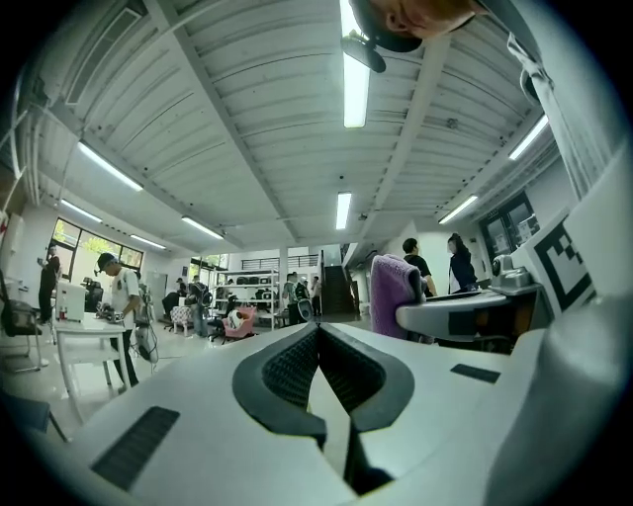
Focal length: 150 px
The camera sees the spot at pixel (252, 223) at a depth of 370 centimeters.
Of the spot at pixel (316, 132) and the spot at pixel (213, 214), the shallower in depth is the spot at pixel (316, 132).
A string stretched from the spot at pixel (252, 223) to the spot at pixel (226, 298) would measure 265 centimeters.
